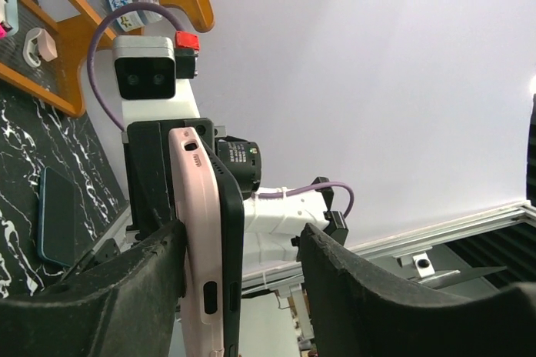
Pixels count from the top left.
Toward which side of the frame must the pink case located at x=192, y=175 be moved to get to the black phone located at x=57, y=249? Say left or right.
left
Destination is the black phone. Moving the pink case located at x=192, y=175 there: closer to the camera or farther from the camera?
farther
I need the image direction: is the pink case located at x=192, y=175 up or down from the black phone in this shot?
up
